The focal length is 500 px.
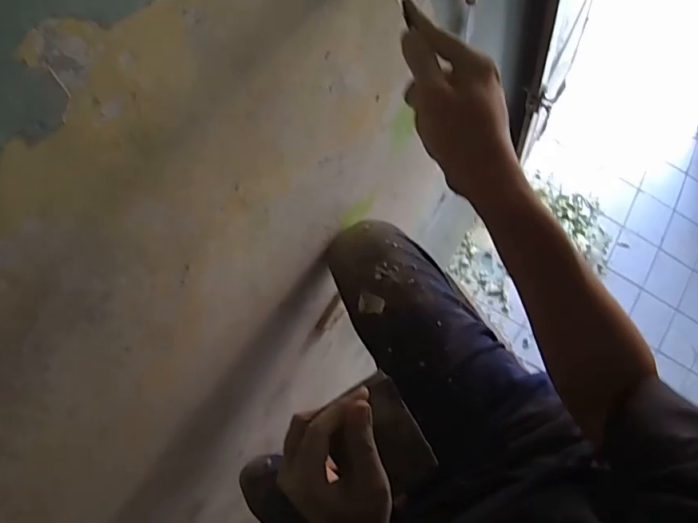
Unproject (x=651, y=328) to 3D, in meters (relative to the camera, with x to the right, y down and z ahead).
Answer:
(1.381, 0.315, 1.939)

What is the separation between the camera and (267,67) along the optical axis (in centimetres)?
34.1

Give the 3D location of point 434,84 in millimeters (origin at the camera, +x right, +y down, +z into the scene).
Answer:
(59, -122, 321)

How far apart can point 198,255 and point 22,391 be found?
181 millimetres

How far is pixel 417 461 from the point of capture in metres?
0.385

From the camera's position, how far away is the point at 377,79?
519 millimetres

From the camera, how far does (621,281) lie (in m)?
1.990

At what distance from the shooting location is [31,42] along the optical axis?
165mm

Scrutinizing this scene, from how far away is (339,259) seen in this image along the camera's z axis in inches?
25.83

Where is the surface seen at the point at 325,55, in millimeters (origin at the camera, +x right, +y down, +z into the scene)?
(-20, -177, 398)

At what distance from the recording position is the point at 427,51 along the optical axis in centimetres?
33.1

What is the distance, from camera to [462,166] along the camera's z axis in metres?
0.338

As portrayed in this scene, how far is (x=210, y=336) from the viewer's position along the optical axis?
490mm

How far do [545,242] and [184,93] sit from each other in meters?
0.264
